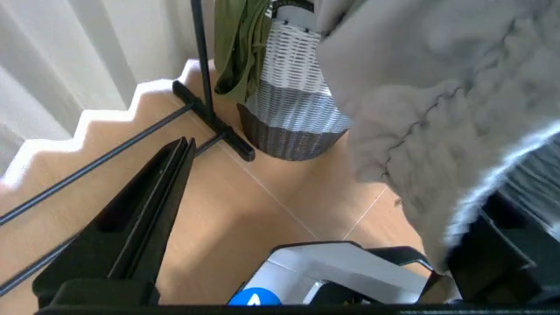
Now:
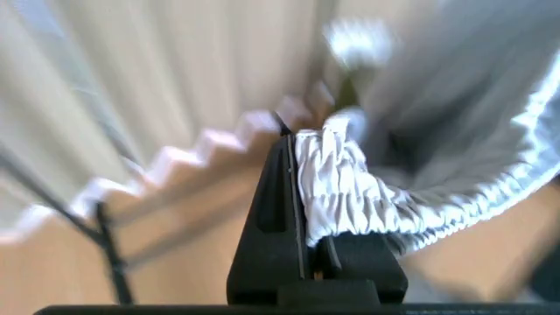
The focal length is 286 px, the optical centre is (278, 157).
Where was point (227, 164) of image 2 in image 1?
[116, 144]
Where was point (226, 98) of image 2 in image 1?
[94, 59]
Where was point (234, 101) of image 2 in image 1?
[108, 62]
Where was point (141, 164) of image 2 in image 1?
out of view
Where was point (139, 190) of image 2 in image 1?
out of view
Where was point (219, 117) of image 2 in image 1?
[93, 86]
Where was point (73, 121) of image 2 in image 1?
out of view
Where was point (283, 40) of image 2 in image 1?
out of view
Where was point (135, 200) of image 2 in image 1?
out of view
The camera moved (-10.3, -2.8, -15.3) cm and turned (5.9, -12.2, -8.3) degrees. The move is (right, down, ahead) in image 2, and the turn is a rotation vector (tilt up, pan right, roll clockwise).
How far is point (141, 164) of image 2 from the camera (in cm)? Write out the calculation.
Same point in image 1: out of view, so can't triangulate
Depth ≈ 104.2 cm
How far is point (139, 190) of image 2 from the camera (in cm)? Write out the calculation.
Same point in image 1: out of view, so can't triangulate
Depth ≈ 104.7 cm
